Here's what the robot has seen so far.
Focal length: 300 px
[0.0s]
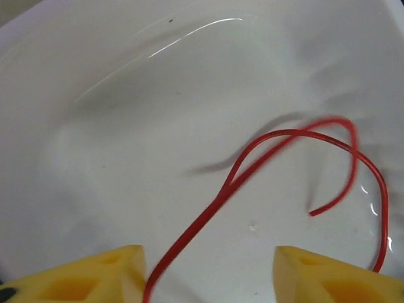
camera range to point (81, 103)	15 cm.
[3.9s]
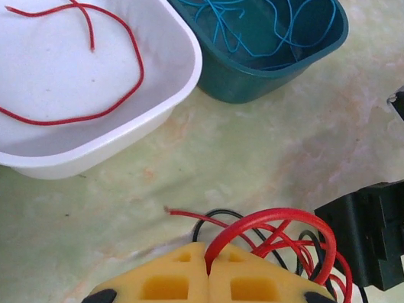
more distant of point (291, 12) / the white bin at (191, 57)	Point (291, 12).
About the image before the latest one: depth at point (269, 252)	17 cm.
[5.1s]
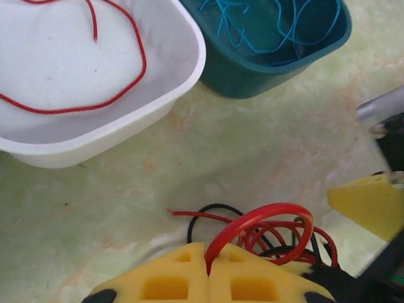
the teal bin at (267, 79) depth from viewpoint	25 cm.
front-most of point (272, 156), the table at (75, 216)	The table at (75, 216).
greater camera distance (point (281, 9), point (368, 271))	Point (281, 9).
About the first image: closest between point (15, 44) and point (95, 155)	Point (15, 44).
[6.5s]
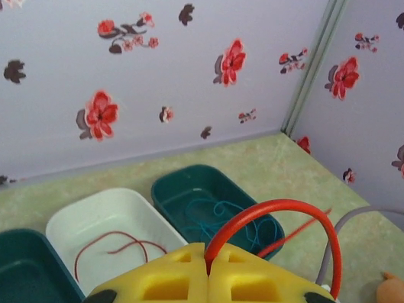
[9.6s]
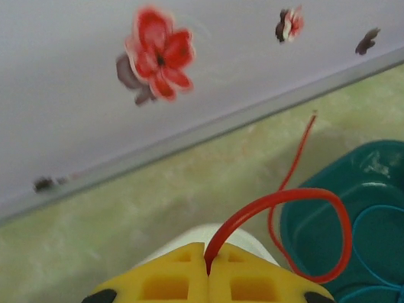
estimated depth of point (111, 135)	38 cm.
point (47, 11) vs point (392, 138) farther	Point (392, 138).
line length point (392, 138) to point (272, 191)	16 cm.
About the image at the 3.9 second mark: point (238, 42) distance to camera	32 cm.
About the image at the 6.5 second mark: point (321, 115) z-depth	89 cm.
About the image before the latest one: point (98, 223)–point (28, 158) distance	21 cm.
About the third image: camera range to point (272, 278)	7 cm.
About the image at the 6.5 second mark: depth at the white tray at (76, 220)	51 cm.
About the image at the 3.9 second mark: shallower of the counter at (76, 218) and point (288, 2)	The counter at (76, 218).
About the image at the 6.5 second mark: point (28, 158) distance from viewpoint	61 cm.
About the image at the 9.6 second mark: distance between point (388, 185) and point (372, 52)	22 cm.
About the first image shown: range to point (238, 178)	16 cm.
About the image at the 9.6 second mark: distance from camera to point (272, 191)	34 cm.
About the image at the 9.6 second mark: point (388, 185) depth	31 cm.
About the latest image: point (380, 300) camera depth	26 cm.
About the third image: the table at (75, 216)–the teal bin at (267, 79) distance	18 cm.
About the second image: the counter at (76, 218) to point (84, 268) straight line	4 cm.
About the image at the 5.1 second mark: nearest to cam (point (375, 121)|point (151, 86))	Point (375, 121).
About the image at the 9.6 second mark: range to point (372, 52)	43 cm.
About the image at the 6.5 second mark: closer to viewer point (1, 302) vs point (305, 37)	Point (1, 302).
